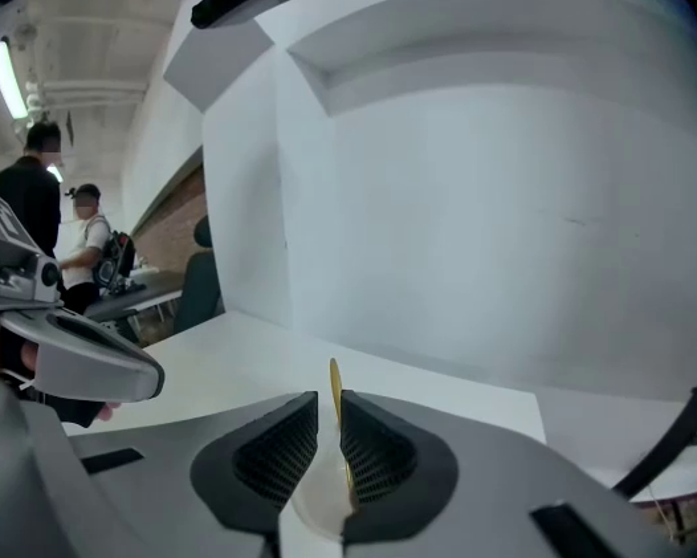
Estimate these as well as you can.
**Estimate how far from the lens point x=459, y=358 is.**
46.3 cm

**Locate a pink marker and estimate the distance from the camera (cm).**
not in this picture

**How much distance separates the camera from the white wall panel @ x=496, y=190?**
34.9 cm

**What's the camera depth reading for point x=439, y=282?**
45.3 cm

